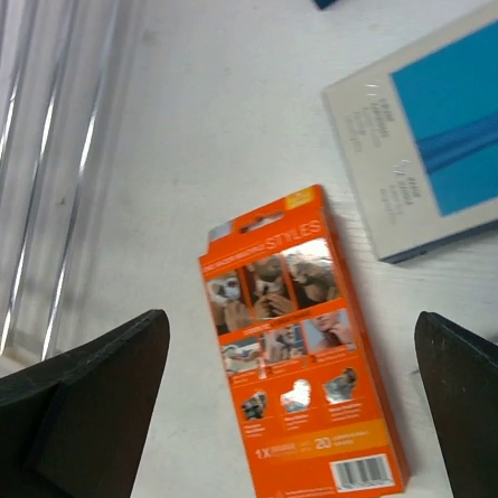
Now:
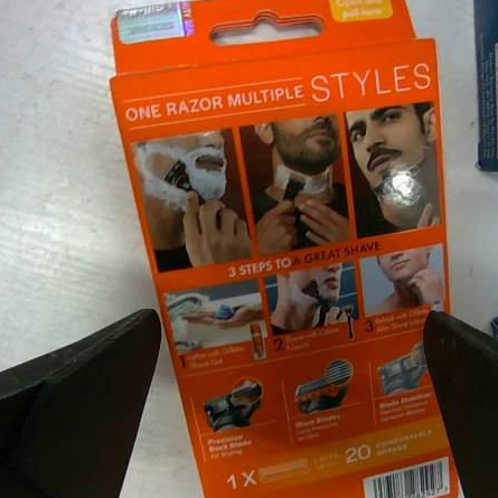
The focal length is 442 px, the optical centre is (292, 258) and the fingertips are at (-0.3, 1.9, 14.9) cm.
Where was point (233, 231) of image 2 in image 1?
[244, 312]
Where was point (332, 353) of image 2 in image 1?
[297, 375]
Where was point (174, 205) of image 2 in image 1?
[220, 304]
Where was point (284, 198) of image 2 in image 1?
[262, 295]
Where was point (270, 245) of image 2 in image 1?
[259, 318]
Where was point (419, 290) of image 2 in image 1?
[336, 336]
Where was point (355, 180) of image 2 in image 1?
[292, 281]
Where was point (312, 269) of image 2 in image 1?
[279, 328]
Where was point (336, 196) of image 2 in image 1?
[285, 290]
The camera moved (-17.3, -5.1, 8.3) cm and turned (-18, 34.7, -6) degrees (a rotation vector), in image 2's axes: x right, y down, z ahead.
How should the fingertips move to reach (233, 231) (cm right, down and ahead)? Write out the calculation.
Same point in image 1: (244, 312)
Lens distortion: small
Without the rotation = (244, 312) rotated by (18, -34.7, 6) degrees = (-96, 136)
Disparity in x = -96 - 233 = -329 px
Pixels from centre = -96 - 292 = -388 px
Depth = (focal length * move right - pixels from centre * move ahead) / disparity = (442 * (-17.3) - (-388) * 8.3) / (-329) = (-7646.6 - (-3220.4)) / (-329) = -4426.2 / (-329) = 13.5 cm
Right of the camera = (x - centre x) * depth / focal length = (233 - 292) * 13.5 / 442 = -1.8 cm
Down from the camera = (y - centre y) * depth / focal length = (231 - 258) * 13.5 / 442 = -0.8 cm
From the fingertips = (right, down, depth) - fingertips = (-1.8, -0.8, 13.5) - (-0.3, 1.9, 14.9) = (-1.5, -2.7, -1.4) cm
Between the fingers? no
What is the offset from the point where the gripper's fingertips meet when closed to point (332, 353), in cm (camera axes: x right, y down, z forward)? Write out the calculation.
Same point in image 1: (297, 375)
Lens distortion: small
Without the rotation = (297, 375) rotated by (18, -34.7, 6) degrees = (-11, 222)
Disparity in x = -11 - 332 = -343 px
Pixels from centre = -11 - 292 = -303 px
Depth = (focal length * move right - pixels from centre * move ahead) / disparity = (442 * (-17.3) - (-303) * 8.3) / (-343) = (-7646.6 - (-2514.9)) / (-343) = -5131.7 / (-343) = 15.0 cm
Right of the camera = (x - centre x) * depth / focal length = (332 - 292) * 15.0 / 442 = 1.4 cm
Down from the camera = (y - centre y) * depth / focal length = (353 - 258) * 15.0 / 442 = 3.2 cm
From the fingertips = (right, down, depth) - fingertips = (1.4, 3.2, 15.0) - (-0.3, 1.9, 14.9) = (1.7, 1.3, 0.1) cm
Between the fingers? yes
